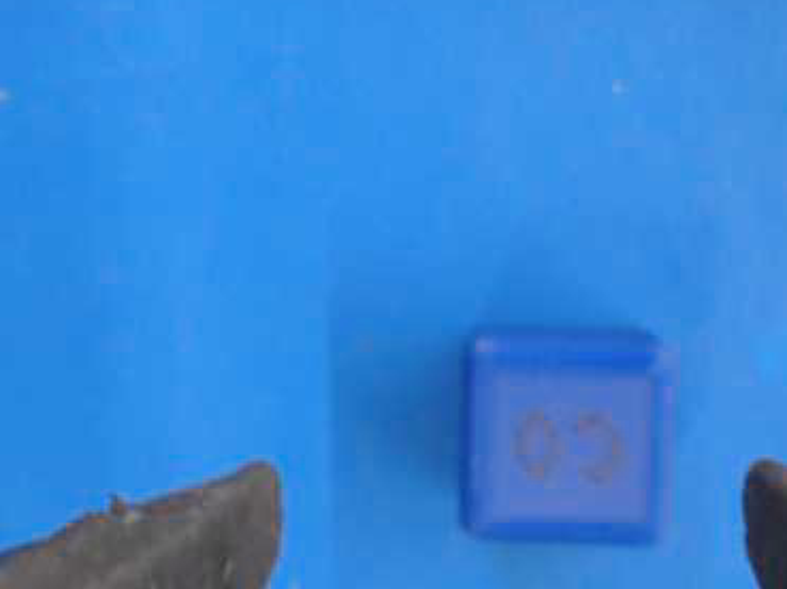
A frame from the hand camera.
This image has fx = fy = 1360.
Q1. Looking at the picture, what's the actual width of the blue block? A rough figure will do.
A1. 4 cm

Q2. The blue block — depth? A rough figure will do.
A2. 27 cm

Q3. Distance of the blue cloth from the lens? A rough figure will do.
A3. 30 cm

